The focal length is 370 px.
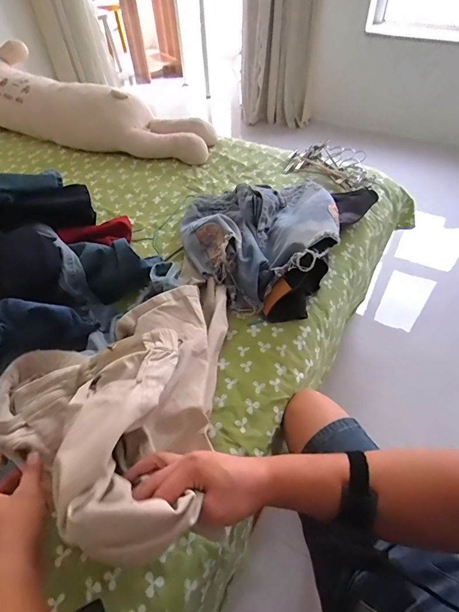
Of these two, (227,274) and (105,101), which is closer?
(227,274)

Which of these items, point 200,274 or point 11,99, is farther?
point 11,99

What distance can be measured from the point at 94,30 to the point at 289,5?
1.175 meters

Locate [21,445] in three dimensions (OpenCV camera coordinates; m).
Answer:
(-0.293, 0.197, 0.519)

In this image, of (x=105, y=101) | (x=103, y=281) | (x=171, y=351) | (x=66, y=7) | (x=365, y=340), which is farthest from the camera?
(x=66, y=7)

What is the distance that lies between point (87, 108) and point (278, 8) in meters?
1.664

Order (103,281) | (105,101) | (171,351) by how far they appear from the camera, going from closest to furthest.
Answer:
(171,351)
(103,281)
(105,101)

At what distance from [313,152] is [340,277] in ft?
1.910

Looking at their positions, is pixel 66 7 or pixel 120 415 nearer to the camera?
pixel 120 415

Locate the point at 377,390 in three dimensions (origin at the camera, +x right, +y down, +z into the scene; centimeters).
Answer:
(73.7, 42.3, 183.5)

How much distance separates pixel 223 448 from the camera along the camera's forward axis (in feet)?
2.011

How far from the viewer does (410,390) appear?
1821mm

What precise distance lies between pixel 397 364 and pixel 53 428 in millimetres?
1691

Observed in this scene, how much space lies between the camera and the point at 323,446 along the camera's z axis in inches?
24.09

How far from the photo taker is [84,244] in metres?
0.799

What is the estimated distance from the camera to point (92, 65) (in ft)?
7.664

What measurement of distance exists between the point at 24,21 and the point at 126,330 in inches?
93.75

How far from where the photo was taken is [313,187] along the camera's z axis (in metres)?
0.955

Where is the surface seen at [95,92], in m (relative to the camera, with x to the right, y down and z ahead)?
(-0.453, -0.722, 1.247)

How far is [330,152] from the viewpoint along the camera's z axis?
122.5 centimetres

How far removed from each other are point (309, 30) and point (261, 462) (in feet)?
8.819

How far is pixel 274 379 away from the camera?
0.703m

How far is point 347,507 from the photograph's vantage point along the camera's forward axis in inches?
15.80
